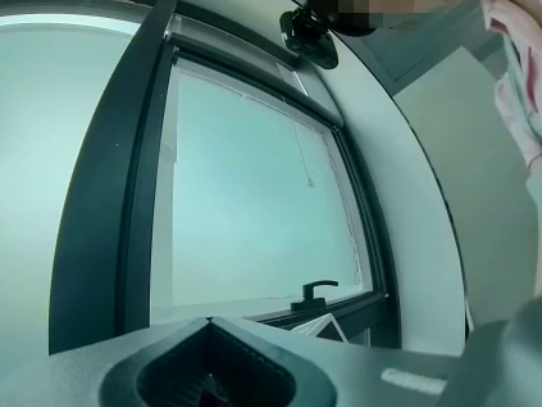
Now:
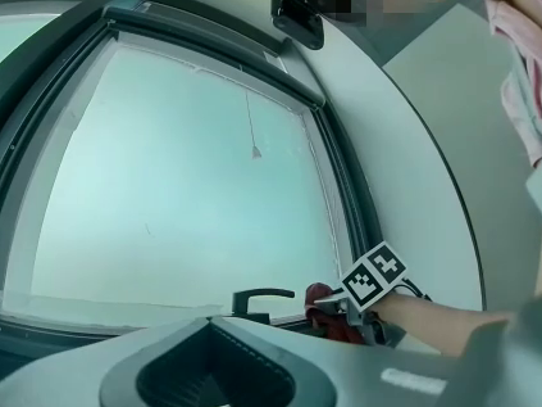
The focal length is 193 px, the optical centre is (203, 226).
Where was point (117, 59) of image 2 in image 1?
[182, 86]
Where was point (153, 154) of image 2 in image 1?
[237, 184]
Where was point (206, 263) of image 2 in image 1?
[283, 266]
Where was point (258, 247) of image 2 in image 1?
[309, 251]
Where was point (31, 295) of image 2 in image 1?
[173, 307]
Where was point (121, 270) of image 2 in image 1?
[235, 277]
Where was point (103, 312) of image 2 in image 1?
[228, 310]
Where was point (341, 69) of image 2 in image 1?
[355, 93]
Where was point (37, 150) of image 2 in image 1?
[154, 183]
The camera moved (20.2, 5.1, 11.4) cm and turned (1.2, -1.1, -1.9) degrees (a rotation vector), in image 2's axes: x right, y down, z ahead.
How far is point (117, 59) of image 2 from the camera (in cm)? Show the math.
Same point in image 1: (182, 86)
Lens distortion: too large to triangulate
Depth ~ 41.8 cm
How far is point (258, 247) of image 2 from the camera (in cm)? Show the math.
Same point in image 1: (309, 251)
Lens distortion: too large to triangulate
Depth ~ 40.3 cm
